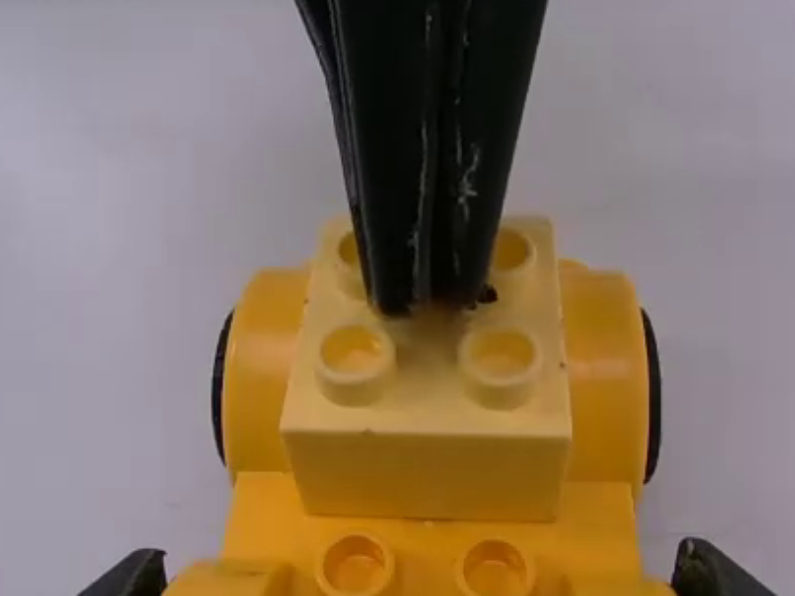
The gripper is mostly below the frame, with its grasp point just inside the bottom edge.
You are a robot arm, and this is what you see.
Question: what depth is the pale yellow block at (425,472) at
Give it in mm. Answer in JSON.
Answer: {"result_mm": 89}

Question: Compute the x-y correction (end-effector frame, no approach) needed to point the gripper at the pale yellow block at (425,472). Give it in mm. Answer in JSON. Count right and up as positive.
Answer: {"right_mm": 0, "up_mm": 17}

